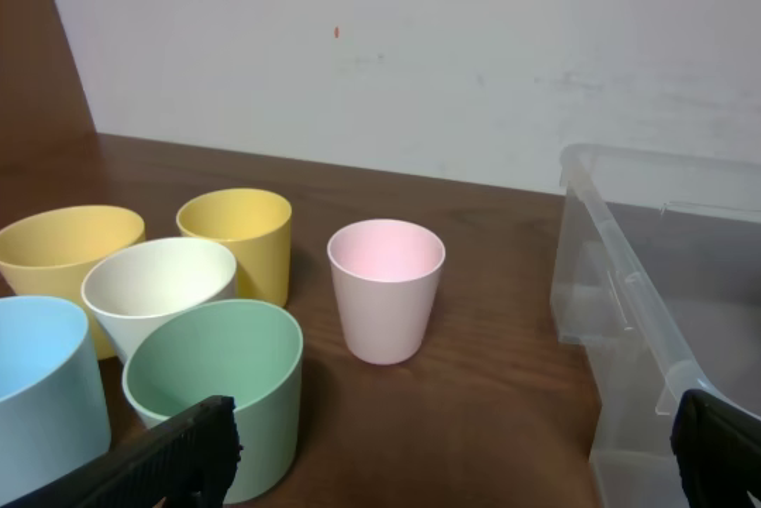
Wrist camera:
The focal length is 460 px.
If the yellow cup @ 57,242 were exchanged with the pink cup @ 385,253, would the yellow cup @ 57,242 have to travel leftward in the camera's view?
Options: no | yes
no
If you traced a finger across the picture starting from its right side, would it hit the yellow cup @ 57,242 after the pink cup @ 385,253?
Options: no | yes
yes
